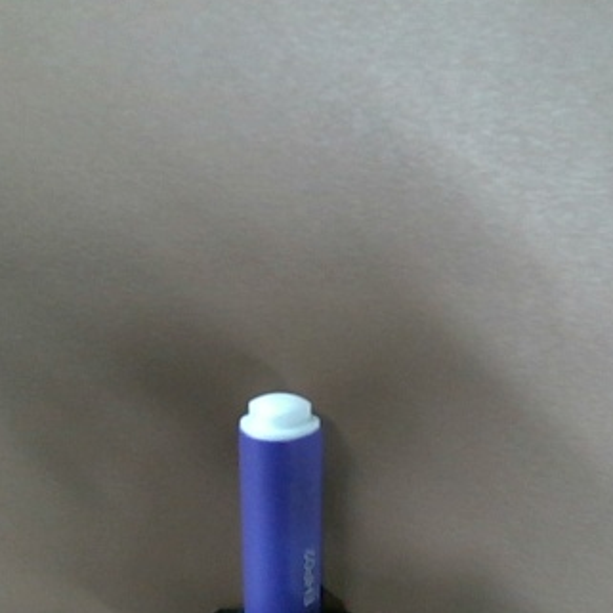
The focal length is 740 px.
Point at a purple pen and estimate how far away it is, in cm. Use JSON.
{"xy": [279, 428], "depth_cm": 13.3}
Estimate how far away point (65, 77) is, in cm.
13.0
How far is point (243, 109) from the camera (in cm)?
13.0
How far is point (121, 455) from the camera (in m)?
0.146
